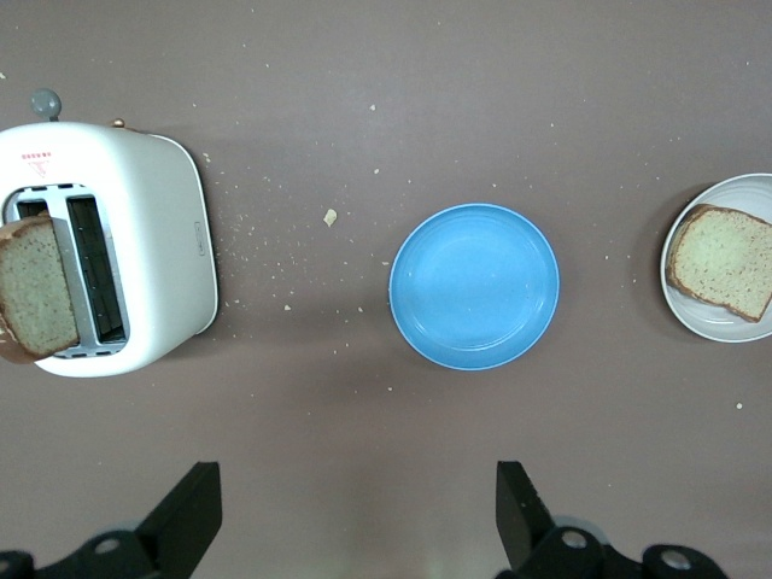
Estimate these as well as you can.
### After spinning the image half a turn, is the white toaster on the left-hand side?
no

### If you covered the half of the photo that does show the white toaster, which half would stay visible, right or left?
right

